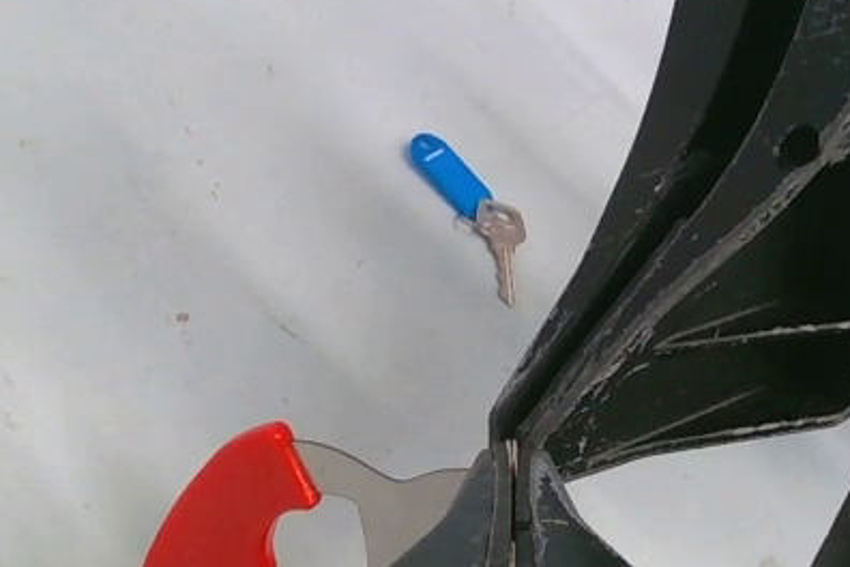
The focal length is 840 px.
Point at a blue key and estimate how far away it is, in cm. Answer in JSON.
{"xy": [436, 160], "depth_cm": 37.4}
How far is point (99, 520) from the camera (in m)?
0.252
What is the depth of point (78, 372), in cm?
27.0
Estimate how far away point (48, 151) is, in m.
0.301
